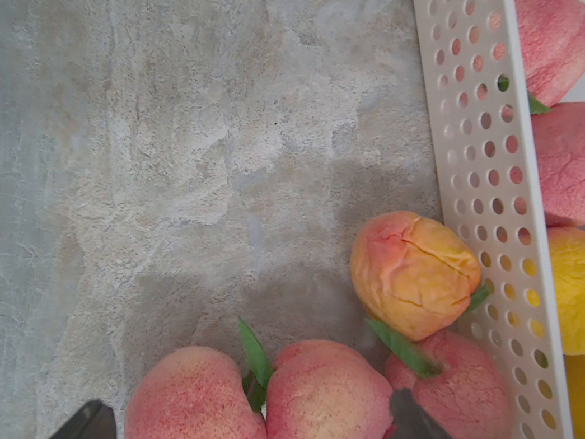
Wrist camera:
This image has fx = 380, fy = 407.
Question: If the camera wanted to lean toward the orange-yellow peach at (192, 426), which way would it lean, left or right?
Answer: Left

Question: The arm must reach the orange-yellow peach at (192, 426), starting from the orange-pink peach at (327, 398); which direction across the image is that, left or right?
Answer: Left

Question: If this image were projected onto a thin translucent screen, which side of the orange peach at (461, 396) would the orange-pink peach at (327, 398) seem to be on, left or right, to someone standing beside the projector?
Answer: Left

Question: Which direction, right or left, do you sweep the orange peach at (461, 396) to get it closer to the gripper, as the camera sees it?
Answer: Left

